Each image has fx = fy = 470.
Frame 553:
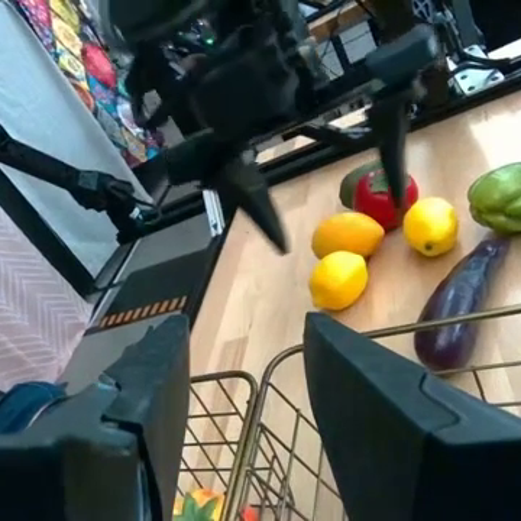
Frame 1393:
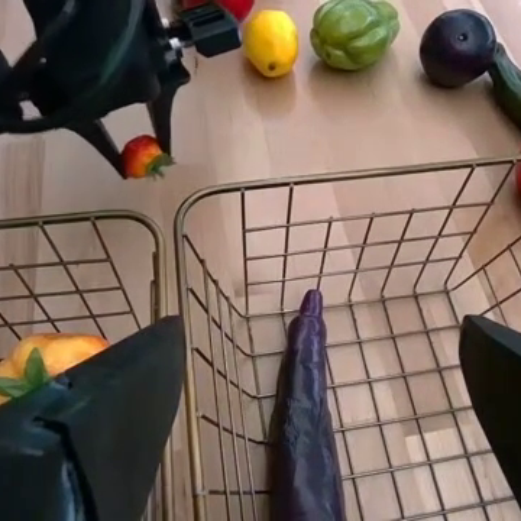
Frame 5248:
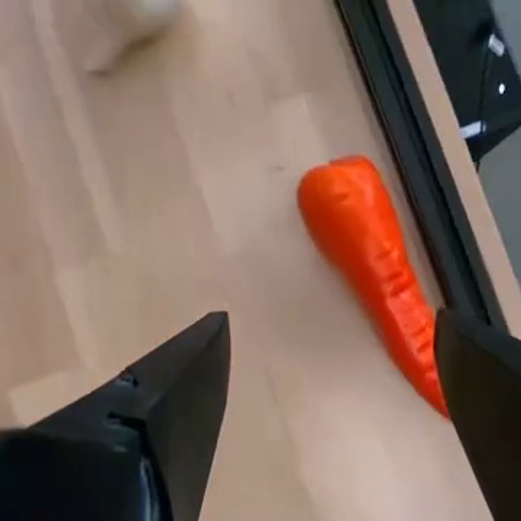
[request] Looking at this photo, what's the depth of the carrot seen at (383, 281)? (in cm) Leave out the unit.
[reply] 21.3
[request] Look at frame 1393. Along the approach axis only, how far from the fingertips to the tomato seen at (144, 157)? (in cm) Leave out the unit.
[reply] 25.1
